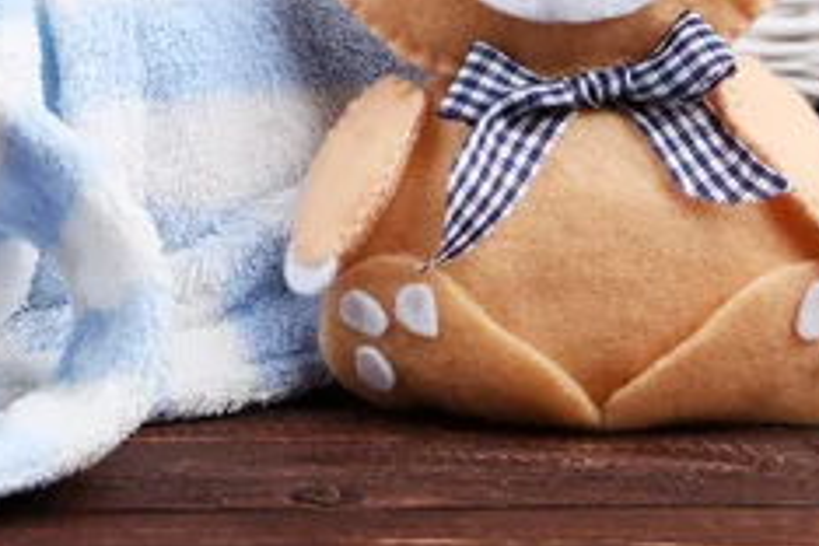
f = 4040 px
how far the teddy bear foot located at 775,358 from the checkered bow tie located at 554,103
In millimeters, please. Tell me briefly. That's roughly 92 mm.
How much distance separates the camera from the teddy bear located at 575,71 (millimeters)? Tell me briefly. Approximately 1135 mm.
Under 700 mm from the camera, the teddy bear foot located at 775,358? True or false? False.
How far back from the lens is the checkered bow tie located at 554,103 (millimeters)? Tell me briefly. That's 1125 mm.
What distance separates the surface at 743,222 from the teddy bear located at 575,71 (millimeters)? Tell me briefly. It comes to 64 mm.
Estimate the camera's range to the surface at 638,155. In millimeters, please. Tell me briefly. 1117 mm or so.
